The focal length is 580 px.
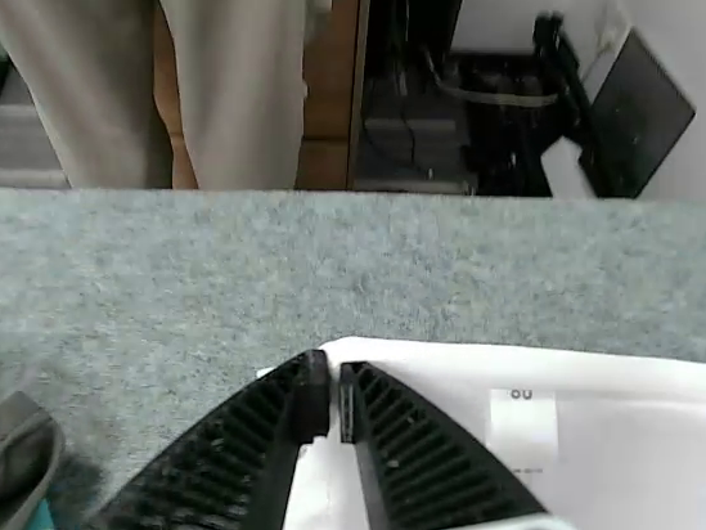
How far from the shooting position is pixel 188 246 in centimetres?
33.9

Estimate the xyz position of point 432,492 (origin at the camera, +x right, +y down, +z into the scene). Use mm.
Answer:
(12, 34, 87)

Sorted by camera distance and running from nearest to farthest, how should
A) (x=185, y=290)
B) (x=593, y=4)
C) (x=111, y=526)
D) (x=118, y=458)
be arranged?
1. (x=111, y=526)
2. (x=118, y=458)
3. (x=185, y=290)
4. (x=593, y=4)

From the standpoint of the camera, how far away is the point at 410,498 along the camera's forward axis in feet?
0.283

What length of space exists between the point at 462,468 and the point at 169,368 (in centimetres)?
22.9

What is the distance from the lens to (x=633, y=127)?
109.2 centimetres

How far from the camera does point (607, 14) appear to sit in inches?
46.58

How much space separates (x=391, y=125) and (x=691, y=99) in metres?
0.680

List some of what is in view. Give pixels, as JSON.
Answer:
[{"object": "small label", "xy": [521, 422]}, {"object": "white shirt", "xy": [572, 485]}]

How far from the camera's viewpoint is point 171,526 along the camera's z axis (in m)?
0.080

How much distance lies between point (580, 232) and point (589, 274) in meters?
0.031

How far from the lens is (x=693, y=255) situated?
330 millimetres

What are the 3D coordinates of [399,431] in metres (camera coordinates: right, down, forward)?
(0.008, 0.029, 0.102)

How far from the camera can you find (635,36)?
1.087 m

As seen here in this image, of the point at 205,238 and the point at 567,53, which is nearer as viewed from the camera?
the point at 205,238

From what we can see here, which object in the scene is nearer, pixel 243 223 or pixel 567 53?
pixel 243 223

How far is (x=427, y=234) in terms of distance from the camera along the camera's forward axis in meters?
0.344
